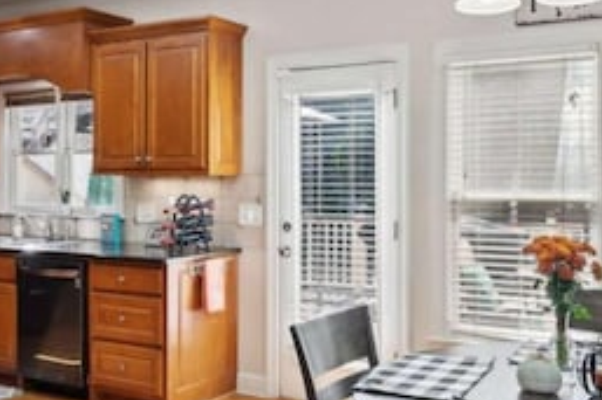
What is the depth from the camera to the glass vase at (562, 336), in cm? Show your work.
Opposite edges: (561, 308), (561, 370)
True size parallel to the image plane ≈ 19.0 cm
Size in the image = 370 − 308 = 62 px
Focal length ≈ 710 px
Distance = focal length × true size / size in the image = 710 × 19.0 / 62 = 217.6 cm
